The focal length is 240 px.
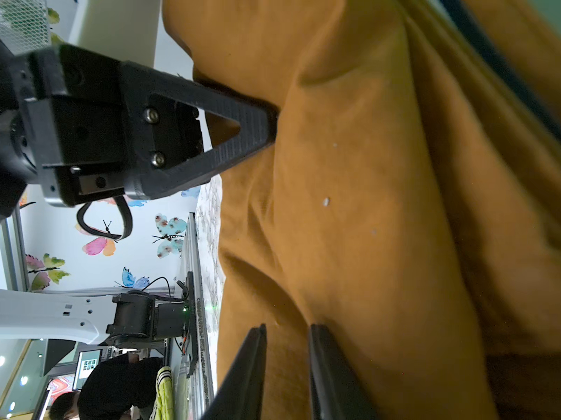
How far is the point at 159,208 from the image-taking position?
692 mm

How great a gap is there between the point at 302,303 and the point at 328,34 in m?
0.095

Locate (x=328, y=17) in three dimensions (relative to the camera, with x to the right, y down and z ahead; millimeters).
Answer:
(15, -58, 75)

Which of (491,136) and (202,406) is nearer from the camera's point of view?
(491,136)

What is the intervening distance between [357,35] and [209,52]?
7.3cm

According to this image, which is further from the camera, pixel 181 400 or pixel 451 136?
pixel 181 400

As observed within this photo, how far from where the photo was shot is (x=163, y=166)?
0.126m

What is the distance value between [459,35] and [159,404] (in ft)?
2.692

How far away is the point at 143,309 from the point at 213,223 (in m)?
0.209

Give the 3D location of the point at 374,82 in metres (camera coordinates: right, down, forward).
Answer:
(0.029, -0.037, 0.073)

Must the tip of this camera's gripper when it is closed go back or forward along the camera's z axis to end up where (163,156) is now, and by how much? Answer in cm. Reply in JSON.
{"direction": "forward", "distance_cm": 3.1}

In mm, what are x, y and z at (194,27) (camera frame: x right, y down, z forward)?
(-41, -81, 111)

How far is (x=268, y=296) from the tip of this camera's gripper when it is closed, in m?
0.032

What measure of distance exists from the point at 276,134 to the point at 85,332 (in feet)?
1.529

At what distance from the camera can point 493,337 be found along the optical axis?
0.229 ft

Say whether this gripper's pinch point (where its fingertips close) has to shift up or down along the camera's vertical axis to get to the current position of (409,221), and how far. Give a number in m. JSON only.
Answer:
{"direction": "up", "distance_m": 0.048}

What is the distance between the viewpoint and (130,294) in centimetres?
44.8

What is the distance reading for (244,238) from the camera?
0.470 ft

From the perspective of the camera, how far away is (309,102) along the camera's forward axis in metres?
0.085

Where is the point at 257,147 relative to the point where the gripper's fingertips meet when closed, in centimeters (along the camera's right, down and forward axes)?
(-1.5, -7.7, 1.2)

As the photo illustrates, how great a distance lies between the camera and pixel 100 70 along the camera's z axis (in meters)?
0.111

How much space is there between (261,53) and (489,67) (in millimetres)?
78

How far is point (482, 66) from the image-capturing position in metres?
0.067

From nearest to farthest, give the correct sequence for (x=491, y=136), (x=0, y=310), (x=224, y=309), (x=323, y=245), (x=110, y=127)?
(x=491, y=136) < (x=323, y=245) < (x=110, y=127) < (x=224, y=309) < (x=0, y=310)

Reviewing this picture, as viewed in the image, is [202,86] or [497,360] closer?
[497,360]

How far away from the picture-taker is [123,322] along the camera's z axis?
1.375 feet

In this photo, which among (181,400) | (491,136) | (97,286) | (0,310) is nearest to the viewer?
(491,136)
